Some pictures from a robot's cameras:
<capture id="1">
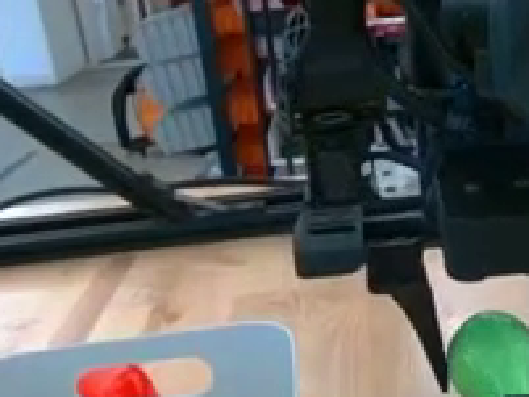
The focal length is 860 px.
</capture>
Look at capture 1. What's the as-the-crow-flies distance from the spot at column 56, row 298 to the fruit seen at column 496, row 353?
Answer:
roughly 382 millimetres
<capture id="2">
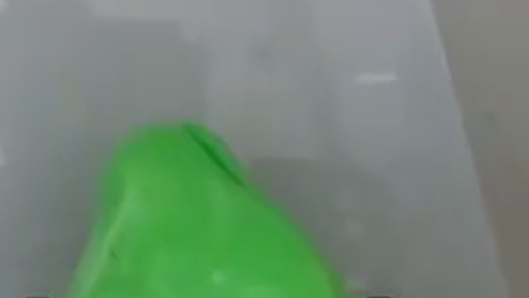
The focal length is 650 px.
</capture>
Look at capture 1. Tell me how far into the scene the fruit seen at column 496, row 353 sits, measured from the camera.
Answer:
roughly 400 millimetres
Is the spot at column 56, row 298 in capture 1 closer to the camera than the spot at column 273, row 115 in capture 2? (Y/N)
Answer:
N
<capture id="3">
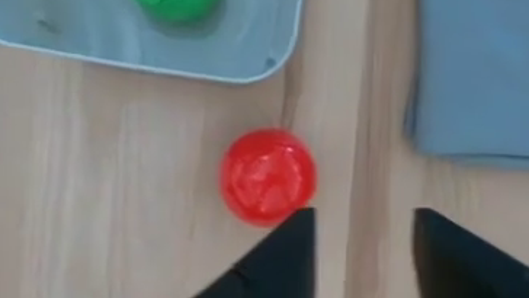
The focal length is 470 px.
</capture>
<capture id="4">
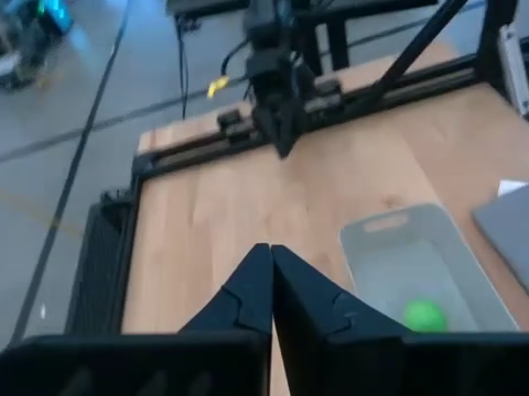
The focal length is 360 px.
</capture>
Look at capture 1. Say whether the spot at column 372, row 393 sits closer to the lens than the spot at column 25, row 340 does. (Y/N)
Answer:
Y
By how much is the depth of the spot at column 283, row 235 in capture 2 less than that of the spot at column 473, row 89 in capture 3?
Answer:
183 millimetres
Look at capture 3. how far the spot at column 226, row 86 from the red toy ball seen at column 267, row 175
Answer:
roughly 68 millimetres
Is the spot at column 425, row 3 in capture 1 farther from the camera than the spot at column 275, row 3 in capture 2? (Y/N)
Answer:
Y
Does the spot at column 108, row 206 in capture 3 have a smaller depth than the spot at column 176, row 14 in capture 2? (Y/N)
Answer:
N
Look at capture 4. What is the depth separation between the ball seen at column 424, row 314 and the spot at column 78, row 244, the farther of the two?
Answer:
roughly 1494 millimetres
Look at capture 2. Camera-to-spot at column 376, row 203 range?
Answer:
roughly 133 millimetres
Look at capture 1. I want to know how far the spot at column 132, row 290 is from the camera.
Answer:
roughly 672 millimetres
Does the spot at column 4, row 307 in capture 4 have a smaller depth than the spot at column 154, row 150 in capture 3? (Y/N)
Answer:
N
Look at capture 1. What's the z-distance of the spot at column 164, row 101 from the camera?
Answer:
roughly 3044 millimetres
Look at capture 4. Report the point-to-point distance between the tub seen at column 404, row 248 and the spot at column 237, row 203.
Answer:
roughly 294 millimetres
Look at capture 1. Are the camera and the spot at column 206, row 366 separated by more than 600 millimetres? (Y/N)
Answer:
N
